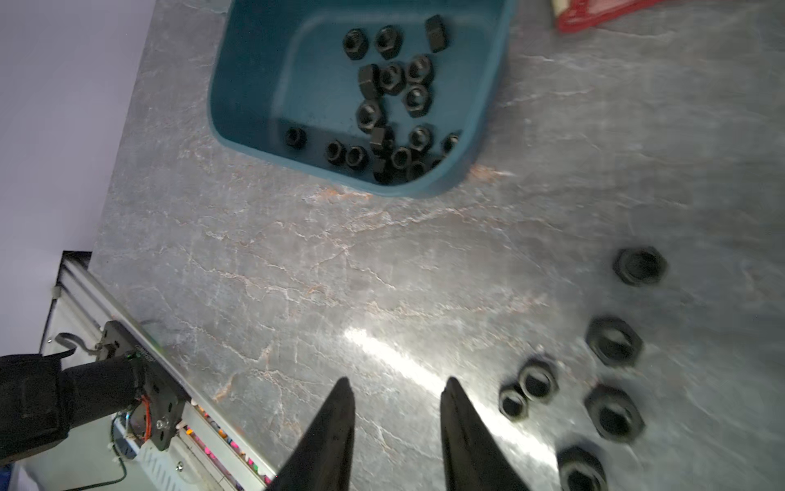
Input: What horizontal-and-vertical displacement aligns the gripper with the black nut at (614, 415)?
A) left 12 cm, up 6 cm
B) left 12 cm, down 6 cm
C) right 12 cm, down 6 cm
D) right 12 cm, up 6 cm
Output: C
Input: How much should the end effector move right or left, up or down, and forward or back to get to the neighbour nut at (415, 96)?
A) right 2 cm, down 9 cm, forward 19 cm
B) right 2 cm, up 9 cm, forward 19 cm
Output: B
